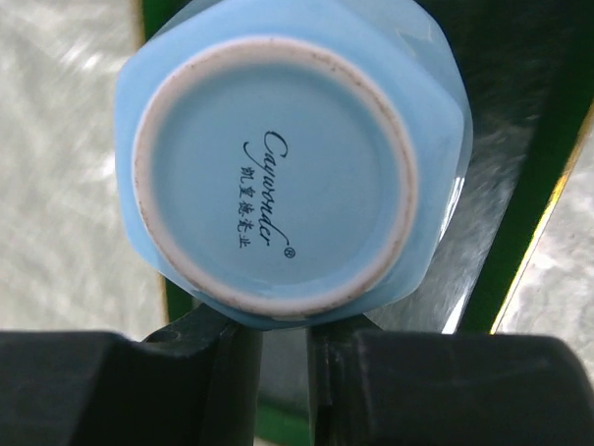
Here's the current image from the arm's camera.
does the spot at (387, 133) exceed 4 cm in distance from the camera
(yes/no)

Yes

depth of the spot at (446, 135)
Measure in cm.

The distance from the camera to the spot at (446, 135) is 7.6 cm.

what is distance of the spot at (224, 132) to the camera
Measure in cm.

The camera is separated from the spot at (224, 132) by 7.5 cm.

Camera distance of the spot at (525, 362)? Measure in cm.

The depth of the spot at (525, 362) is 3.3 cm.

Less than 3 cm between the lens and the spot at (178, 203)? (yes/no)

No

